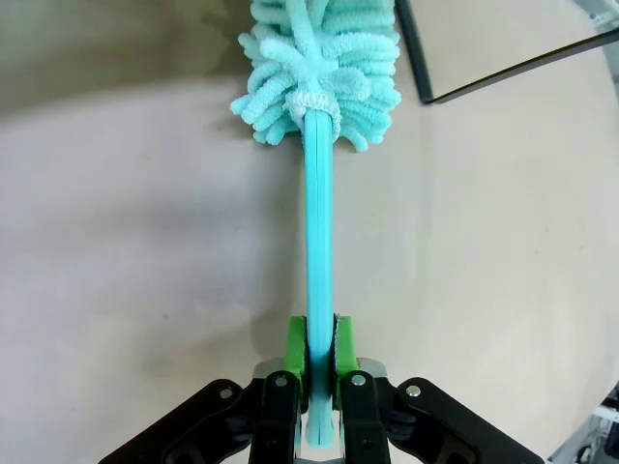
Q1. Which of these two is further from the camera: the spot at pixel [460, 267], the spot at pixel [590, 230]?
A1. The spot at pixel [590, 230].

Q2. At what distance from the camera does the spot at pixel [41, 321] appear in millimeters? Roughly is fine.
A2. 133 mm.

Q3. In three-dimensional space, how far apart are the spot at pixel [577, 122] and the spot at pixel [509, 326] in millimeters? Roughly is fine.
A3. 250 mm.

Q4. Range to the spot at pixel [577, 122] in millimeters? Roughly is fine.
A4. 302 mm.

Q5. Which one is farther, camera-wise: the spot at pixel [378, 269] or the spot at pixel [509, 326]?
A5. The spot at pixel [509, 326].

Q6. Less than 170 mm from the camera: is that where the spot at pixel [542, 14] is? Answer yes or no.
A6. No.

